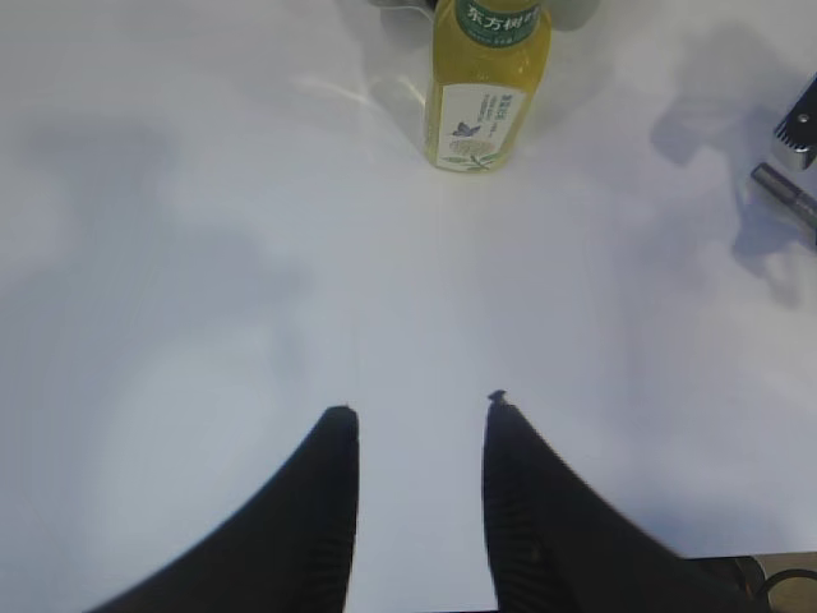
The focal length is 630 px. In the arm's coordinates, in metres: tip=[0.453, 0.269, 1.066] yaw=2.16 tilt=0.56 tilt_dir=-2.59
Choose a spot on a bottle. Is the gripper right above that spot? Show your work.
Bottle: pixel (492, 44)
Spot straight below the gripper: (401, 419)
Error right in the image ≈ 0.040 m
Error up in the image ≈ 0.182 m
Image right, in the arm's axes = (cos(yaw), sin(yaw)) = (cos(2.16), sin(2.16)) = (-0.556, 0.831)
Image up, in the arm's axes = (-sin(yaw), cos(yaw)) = (-0.831, -0.556)
Move = error right × image right + error up × image up = 0.040 × (-0.556, 0.831) + 0.182 × (-0.831, -0.556) = (-0.173, -0.068) m
New position = tip + move = (0.453, 0.269) + (-0.173, -0.068) = (0.280, 0.201) m
Distance to move = √((-0.173)² + (-0.068)²) = 0.186 m
Lined up (within 0.02 m)? 0.186 ≥ 0.02, so no
